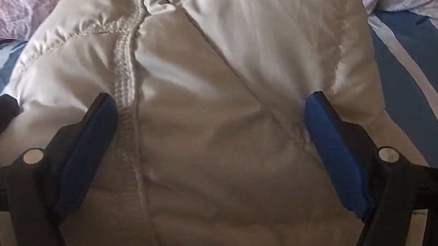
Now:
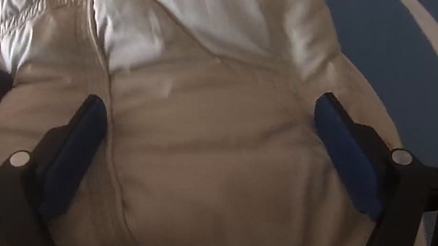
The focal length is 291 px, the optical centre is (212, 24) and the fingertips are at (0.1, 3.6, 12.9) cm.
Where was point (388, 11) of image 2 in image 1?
[408, 89]
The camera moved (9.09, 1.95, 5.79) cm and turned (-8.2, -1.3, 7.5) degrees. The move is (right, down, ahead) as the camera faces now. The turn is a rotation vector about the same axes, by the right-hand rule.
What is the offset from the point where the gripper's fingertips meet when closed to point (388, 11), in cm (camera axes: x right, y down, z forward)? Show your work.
In image 1: (408, 89)
Lens distortion: too large to triangulate
Depth by eye ≈ 23.3 cm
Right of the camera ≈ 16.2 cm
Down from the camera ≈ -1.2 cm
Offset = (right, down, depth) - fingertips = (16.2, -1.2, 23.3) - (0.1, 3.6, 12.9) = (16.1, -4.8, 10.4) cm
Between the fingers? no
